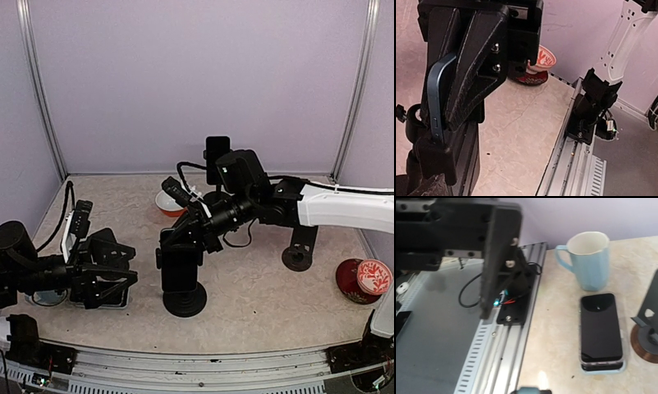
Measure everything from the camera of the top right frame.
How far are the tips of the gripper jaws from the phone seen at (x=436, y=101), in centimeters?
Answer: 8 centimeters
